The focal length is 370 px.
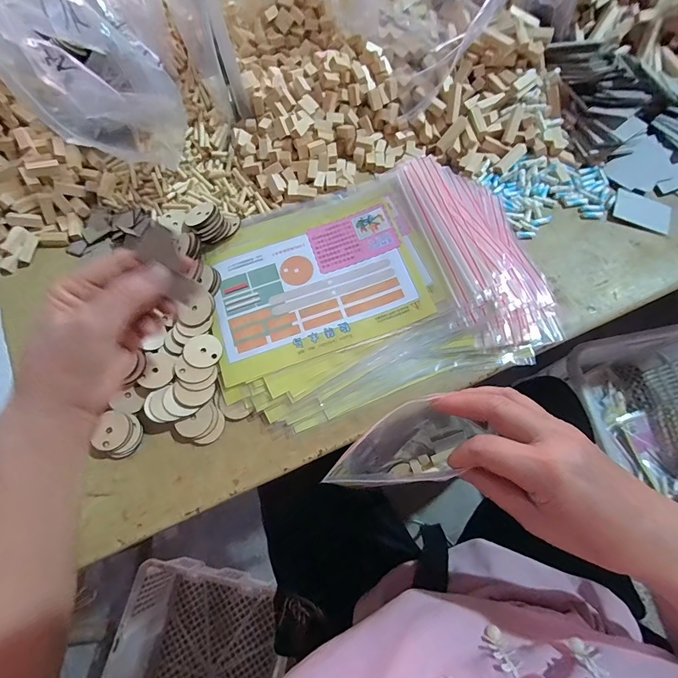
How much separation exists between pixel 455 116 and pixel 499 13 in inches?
5.79

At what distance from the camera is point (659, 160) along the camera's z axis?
1.429ft

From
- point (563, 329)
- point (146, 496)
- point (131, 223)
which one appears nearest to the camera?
point (146, 496)

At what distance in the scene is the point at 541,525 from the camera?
9.13 inches

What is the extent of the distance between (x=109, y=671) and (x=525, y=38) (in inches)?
49.75

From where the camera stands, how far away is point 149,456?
33.3 cm

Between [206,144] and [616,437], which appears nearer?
[206,144]

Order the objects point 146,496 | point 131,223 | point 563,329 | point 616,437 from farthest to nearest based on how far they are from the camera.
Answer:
point 616,437, point 131,223, point 563,329, point 146,496

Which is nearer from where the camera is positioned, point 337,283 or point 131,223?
point 337,283

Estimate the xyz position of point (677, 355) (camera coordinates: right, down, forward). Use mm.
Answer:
(907, 44, 1000)

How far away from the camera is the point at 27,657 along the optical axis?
0.24 m

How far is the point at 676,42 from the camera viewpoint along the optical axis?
46.4cm

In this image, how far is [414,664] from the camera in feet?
0.82

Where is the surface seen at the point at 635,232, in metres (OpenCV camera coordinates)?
(0.321, -0.115, 0.405)

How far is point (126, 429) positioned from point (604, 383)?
4.002 ft

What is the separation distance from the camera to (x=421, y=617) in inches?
11.03

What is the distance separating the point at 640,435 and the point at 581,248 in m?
0.90

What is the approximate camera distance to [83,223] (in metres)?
0.42

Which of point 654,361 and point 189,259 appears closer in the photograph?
point 189,259

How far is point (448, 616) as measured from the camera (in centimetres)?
28.4

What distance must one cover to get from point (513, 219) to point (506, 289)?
11.7cm

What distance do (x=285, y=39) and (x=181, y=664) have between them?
1.26m

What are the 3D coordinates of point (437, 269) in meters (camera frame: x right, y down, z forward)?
(0.093, -0.065, 0.352)
